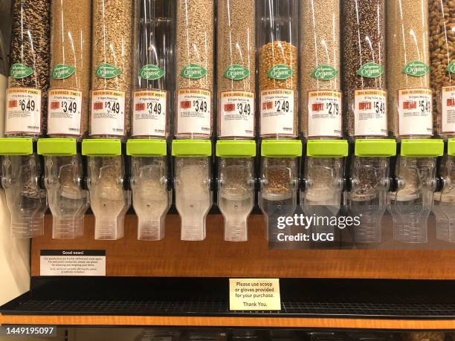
At what distance from the camera does the white label on tube located at (149, 113) appear (metres)? Just the number. 1.52
Work out how far the green organic label located at (415, 69) is from the green dispenser lid located at (422, 148). Measure in metres. Just the number. 0.22
please estimate depth for the green dispenser lid located at (422, 148)
Measure in metres. Just the number. 1.48
